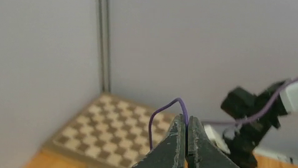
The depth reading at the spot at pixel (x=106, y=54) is ninety centimetres.
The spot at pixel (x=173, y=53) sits eighty-one centimetres from the camera.
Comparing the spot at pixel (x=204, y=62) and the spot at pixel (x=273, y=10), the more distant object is the spot at pixel (x=204, y=62).
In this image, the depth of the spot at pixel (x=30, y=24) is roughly sixty-two centimetres.
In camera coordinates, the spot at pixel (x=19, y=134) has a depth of sixty-seven centimetres.
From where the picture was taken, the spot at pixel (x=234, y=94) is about fifty-seven centimetres away.
